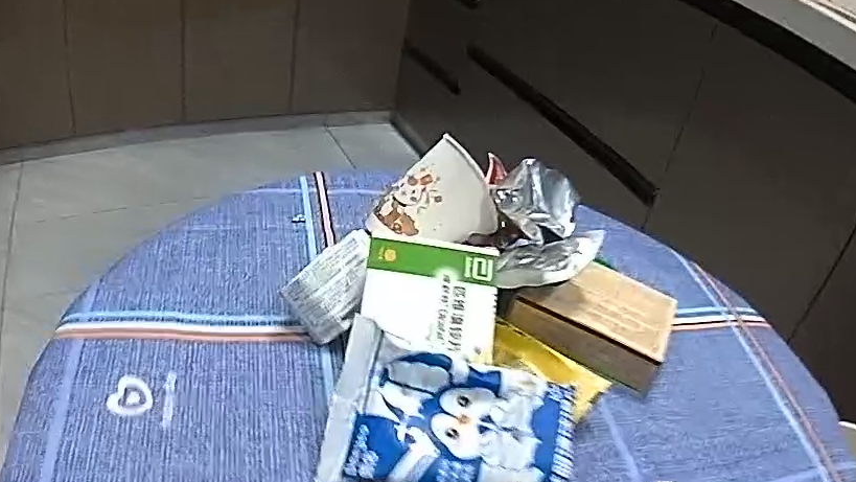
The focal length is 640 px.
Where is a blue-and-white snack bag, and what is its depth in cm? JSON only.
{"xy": [437, 423], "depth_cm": 33.1}
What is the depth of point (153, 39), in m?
1.525
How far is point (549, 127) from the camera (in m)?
1.246
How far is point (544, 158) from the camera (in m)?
1.279
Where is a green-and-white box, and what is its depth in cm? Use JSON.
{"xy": [432, 296], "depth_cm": 37.4}
